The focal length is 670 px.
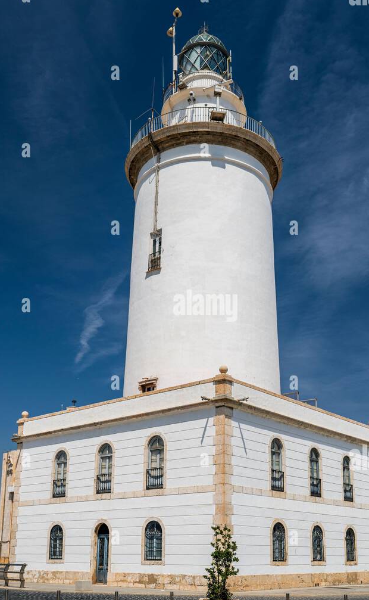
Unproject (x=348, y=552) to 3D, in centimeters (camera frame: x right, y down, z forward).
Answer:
(753, 1156, 3003)

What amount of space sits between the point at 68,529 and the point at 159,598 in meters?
9.62

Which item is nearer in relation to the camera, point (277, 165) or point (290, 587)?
point (290, 587)

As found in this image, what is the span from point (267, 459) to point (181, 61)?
74.4 ft

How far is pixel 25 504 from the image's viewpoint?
1236 inches

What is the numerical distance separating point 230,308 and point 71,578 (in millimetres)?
13159

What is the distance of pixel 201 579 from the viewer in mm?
22279

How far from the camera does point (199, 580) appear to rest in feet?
73.3

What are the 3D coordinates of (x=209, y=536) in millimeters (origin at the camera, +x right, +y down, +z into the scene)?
(859, 8060, 22482)

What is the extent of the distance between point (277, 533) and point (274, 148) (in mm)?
18543

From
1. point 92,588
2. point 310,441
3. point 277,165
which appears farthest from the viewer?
point 277,165

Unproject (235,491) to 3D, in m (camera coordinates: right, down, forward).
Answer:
(1.78, 6.68, 23.09)

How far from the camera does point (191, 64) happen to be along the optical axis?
36.5m

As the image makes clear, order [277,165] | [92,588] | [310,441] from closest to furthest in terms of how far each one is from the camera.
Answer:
[92,588] < [310,441] < [277,165]

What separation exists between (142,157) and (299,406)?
14.6 meters

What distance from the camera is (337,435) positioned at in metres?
30.7

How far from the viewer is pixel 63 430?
30.2 meters

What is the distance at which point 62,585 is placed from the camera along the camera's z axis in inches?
1081

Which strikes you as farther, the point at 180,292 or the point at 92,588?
the point at 180,292

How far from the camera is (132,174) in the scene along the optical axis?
1382 inches

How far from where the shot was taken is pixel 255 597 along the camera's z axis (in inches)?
805

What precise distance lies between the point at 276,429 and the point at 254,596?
7.18m
